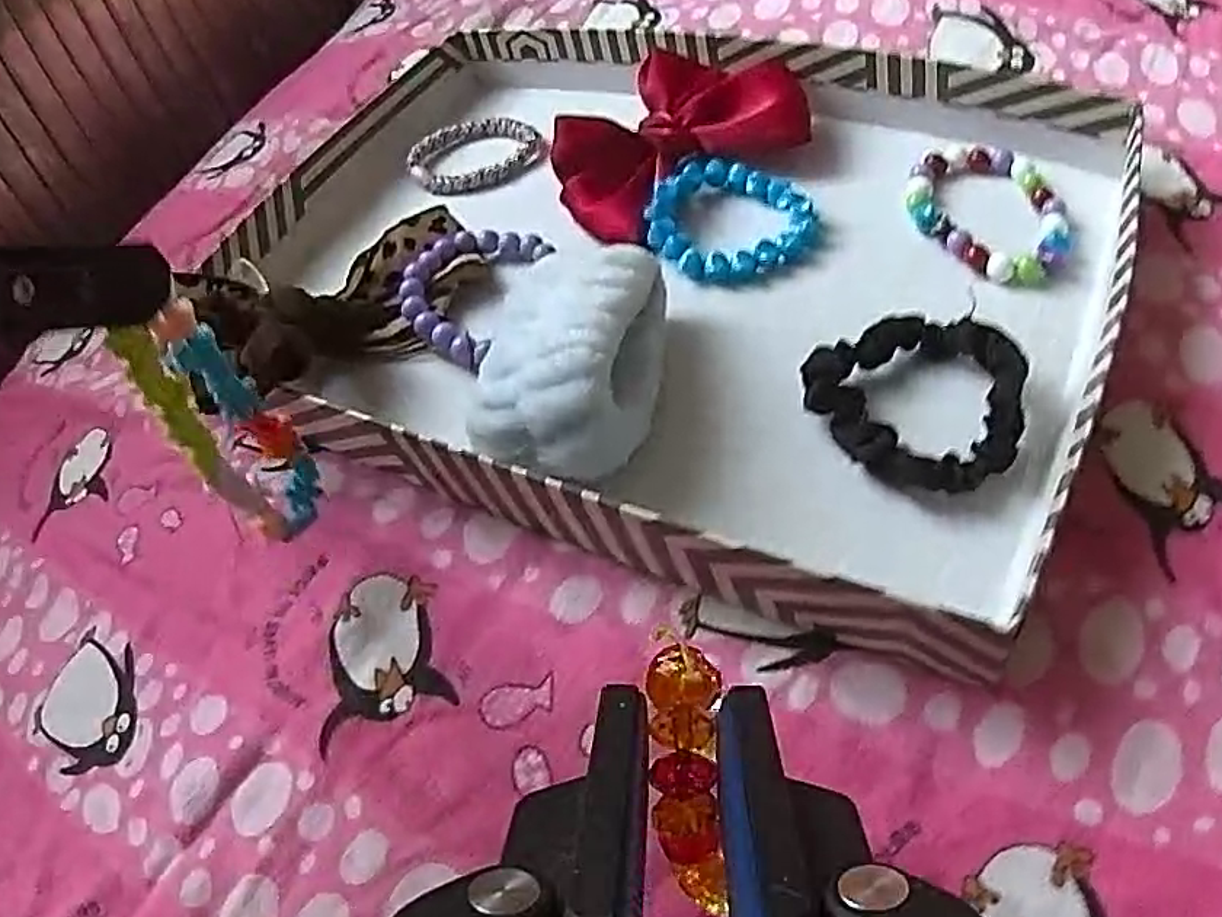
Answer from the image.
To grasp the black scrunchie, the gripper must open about 6.3 centimetres.
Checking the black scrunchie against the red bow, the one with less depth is the black scrunchie.
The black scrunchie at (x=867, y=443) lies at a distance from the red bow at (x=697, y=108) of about 17.8 centimetres.
